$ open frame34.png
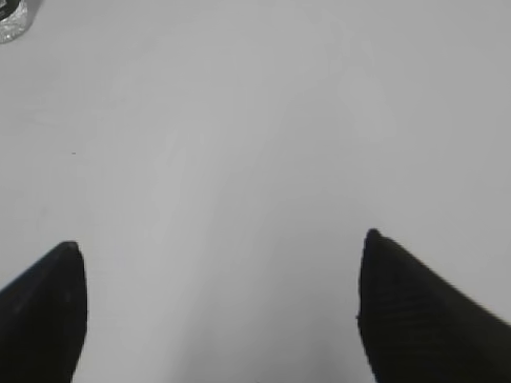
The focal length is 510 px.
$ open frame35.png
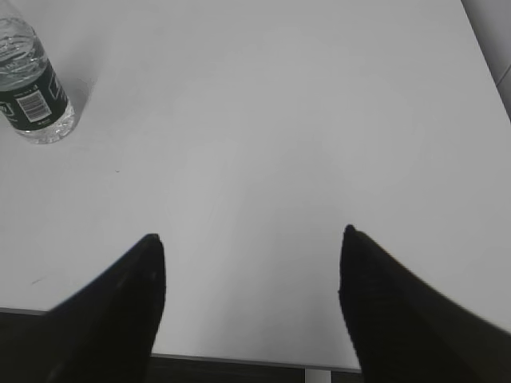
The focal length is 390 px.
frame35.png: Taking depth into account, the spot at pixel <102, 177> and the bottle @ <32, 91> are 10 centimetres apart.
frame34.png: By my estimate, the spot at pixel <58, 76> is 43 centimetres from the camera.
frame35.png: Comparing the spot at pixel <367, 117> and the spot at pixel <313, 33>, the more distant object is the spot at pixel <313, 33>.
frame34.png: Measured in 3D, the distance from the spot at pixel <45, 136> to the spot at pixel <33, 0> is 17 centimetres.
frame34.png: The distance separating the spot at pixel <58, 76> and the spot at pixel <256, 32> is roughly 18 centimetres.
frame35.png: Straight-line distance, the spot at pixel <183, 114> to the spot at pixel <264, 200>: 14 centimetres.
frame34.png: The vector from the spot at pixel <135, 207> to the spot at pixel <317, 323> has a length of 15 centimetres.
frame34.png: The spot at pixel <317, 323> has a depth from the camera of 34 centimetres.
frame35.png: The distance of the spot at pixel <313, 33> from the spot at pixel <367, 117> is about 16 centimetres.
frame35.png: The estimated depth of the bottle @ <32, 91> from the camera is 36 centimetres.
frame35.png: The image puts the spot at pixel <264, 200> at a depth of 38 centimetres.
